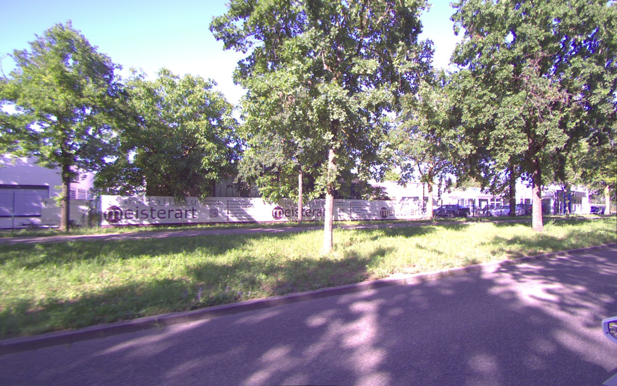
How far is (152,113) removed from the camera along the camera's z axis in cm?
1971

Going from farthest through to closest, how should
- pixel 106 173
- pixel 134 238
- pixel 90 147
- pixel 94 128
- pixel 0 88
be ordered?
pixel 106 173 > pixel 94 128 > pixel 90 147 > pixel 0 88 > pixel 134 238

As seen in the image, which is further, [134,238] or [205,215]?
[205,215]

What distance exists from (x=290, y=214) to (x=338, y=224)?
8.22 m

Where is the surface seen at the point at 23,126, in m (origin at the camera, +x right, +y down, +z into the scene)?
(-13.47, -3.09, 14.86)

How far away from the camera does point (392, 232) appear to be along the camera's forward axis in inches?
512

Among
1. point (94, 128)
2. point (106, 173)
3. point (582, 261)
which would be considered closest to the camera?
point (582, 261)

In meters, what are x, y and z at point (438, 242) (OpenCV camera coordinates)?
(4.21, 1.49, 10.43)

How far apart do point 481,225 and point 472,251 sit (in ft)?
27.5

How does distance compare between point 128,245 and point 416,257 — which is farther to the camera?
point 128,245

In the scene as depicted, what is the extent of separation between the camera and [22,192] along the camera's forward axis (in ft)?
64.5

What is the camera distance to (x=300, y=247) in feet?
29.5

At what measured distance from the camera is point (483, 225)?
16300 millimetres

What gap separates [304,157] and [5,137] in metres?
14.6

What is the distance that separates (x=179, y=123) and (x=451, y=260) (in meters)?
18.9

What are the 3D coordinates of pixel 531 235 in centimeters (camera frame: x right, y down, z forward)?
(861, 151, 1238)

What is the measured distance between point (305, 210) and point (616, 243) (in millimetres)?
16725

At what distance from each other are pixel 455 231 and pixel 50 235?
15444 millimetres

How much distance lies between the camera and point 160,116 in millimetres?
20020

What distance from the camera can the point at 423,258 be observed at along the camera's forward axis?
7526 millimetres

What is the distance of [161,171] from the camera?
2067 cm

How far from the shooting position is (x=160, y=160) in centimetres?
1725

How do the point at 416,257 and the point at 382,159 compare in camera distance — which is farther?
the point at 382,159
